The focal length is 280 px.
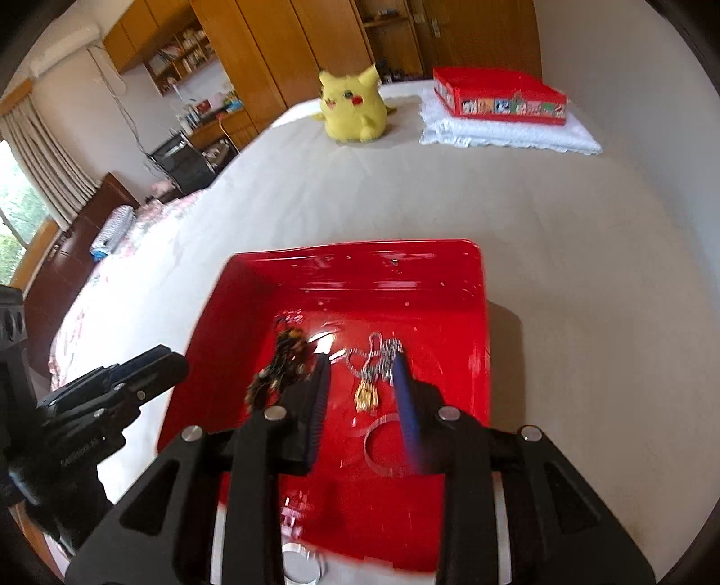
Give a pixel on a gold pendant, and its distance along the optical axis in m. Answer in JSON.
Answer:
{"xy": [366, 398], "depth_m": 0.218}

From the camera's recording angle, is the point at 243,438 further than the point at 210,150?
No

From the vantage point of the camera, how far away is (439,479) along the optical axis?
16.8cm

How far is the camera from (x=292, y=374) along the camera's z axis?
0.792 ft

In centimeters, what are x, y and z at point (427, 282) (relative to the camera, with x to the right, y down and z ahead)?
(6.1, -1.2, 24.9)

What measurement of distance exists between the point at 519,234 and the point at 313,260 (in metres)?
0.225

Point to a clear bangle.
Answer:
(387,446)

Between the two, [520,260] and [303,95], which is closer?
[520,260]

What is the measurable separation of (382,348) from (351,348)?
29 mm

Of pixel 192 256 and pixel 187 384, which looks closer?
pixel 187 384

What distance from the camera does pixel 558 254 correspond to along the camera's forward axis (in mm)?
240

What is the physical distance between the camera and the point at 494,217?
0.959ft

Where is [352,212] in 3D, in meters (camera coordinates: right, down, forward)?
(-0.012, -0.113, 0.364)

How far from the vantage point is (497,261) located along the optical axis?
25.8 centimetres

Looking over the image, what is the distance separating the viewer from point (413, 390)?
0.091 m

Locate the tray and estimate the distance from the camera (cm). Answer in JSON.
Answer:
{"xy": [360, 266], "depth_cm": 25.1}

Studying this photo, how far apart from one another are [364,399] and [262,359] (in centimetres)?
12.2

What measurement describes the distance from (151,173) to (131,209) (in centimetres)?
78.2

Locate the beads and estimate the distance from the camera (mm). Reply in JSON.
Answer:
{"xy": [283, 365], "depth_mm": 244}

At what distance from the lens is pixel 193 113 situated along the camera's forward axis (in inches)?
84.46

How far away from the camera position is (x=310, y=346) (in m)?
0.266
